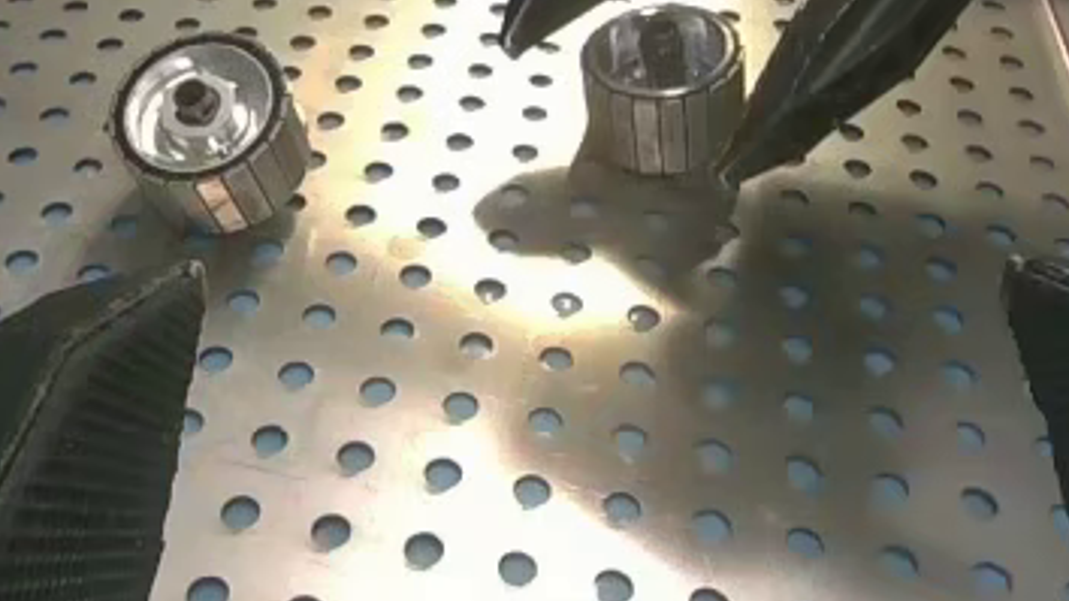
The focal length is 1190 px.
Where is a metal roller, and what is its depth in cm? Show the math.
Location: (209, 131)
Edges: (169, 47), (257, 223)
Apparent size = √((257 − 169)² + (223 − 47)²) = 197 px
True size ≈ 4.0 cm
Depth = focal length × true size / apparent size = 1190 × 4.0 / 197 = 24.2 cm
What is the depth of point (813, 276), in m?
0.237
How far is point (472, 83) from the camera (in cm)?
28.2
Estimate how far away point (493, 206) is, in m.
0.248
